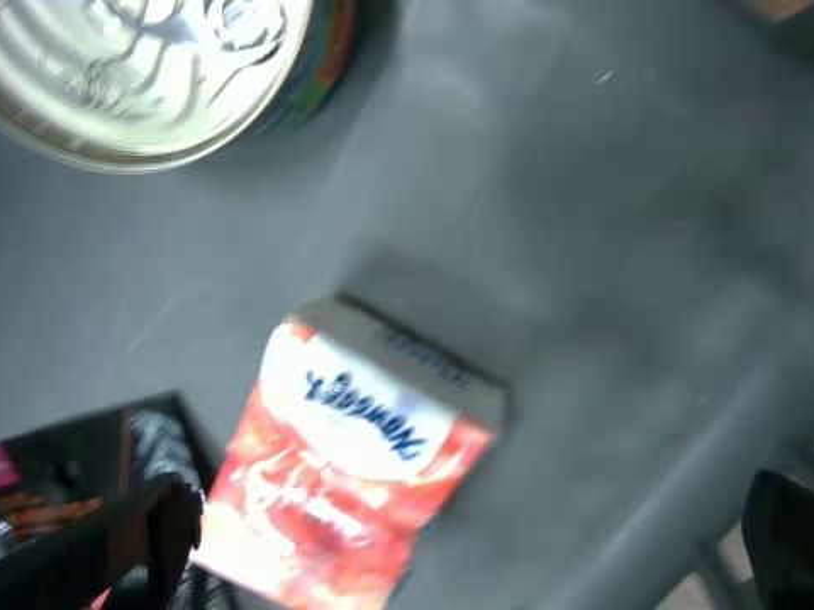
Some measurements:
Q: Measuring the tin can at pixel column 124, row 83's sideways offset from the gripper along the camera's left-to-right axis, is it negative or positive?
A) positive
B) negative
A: B) negative
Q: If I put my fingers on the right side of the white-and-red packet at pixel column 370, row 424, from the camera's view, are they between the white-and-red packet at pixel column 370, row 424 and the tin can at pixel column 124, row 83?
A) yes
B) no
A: B) no
